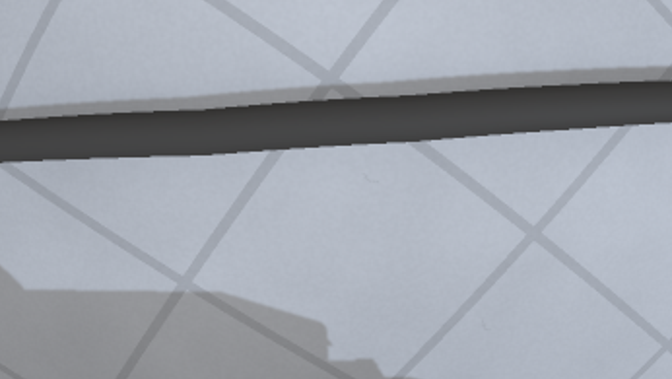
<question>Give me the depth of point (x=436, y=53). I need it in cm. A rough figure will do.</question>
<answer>9</answer>
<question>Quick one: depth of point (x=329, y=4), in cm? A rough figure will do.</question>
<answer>8</answer>
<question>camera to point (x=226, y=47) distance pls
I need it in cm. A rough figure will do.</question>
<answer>9</answer>
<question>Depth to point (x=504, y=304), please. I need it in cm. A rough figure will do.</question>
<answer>10</answer>
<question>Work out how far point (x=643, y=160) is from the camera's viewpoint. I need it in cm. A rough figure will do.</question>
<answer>9</answer>
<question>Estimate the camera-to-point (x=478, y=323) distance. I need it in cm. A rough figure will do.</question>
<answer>10</answer>
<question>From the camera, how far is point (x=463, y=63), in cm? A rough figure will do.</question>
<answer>9</answer>
